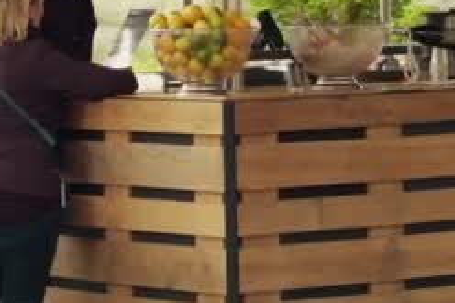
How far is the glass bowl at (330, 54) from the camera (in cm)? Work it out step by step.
Edges: (287, 41), (385, 40)
Actual size ~ 36.6 cm
Apparent size = sqrt((385 - 287)**2 + (41 - 40)**2) = 98 px
Focal length ~ 2590 px
Depth = focal length * actual size / apparent size = 2590 * 36.6 / 98 = 967.3 cm
